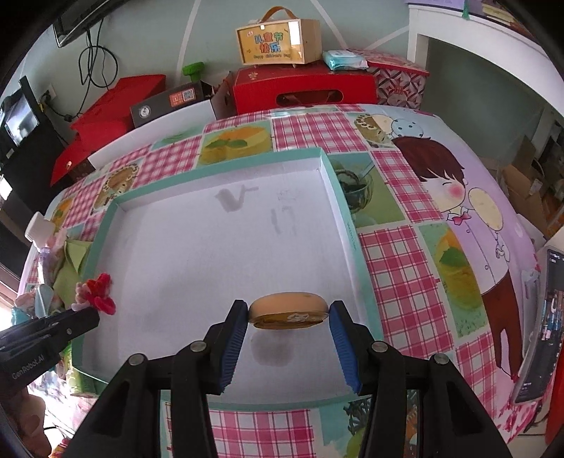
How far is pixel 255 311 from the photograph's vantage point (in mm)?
110

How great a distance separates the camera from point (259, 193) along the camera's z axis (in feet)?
0.74

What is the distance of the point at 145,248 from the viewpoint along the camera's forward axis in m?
0.21

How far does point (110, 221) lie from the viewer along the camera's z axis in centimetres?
22.1

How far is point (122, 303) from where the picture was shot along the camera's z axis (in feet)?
0.58

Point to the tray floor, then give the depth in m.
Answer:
(229, 254), 0.191 m

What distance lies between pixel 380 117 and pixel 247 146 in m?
0.23

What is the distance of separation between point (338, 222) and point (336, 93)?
387mm

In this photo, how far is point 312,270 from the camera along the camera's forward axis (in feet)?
0.57

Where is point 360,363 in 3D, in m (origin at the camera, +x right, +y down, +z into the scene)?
(0.027, 0.042, 0.068)

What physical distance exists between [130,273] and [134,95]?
0.53 m

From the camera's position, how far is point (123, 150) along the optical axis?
1.260 ft

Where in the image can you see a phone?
(543,324)

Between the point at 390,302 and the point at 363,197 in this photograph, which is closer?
the point at 390,302

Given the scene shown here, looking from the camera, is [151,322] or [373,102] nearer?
[151,322]

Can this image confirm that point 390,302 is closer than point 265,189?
Yes

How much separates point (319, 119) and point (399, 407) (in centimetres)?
36.2

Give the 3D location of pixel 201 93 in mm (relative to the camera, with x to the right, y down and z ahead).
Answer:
(-177, -328, 345)

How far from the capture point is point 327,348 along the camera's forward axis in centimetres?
14.1

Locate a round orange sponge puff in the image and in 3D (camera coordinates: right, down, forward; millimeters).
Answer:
(287, 310), at (1, 31, 107)
